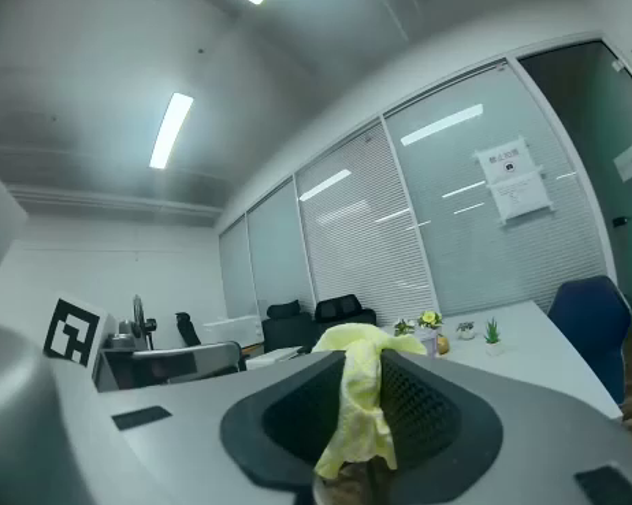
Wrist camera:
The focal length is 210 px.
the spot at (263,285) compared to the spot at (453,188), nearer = the spot at (453,188)
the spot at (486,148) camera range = 94.9 centimeters
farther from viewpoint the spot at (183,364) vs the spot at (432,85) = the spot at (432,85)
